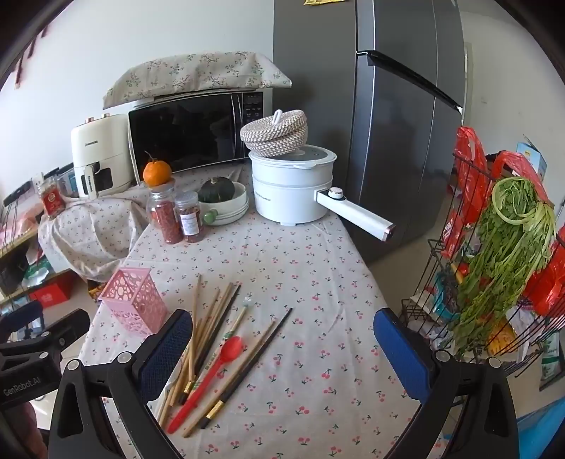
How far is the spot at 254,240 from where the picture was taken?
Options: 532 mm | 372 mm

532 mm

What's the depth to the spot at 172,238?
Options: 505 mm | 277 mm

505 mm

Does the spot at 321,309 sit beyond the 700 mm mark from the camera?
Options: No | Yes

No

What is the distance between the spot at 172,238 and the spot at 276,258, measured point to point?
Options: 1095 mm | 274 mm | 548 mm | 137 mm

274 mm

How far does the camera sit from the spot at 174,412?
Options: 207 mm | 441 mm | 97 mm | 46 mm

207 mm

The spot at 372,269 — depth?
Options: 1846 mm | 3867 mm | 881 mm

881 mm

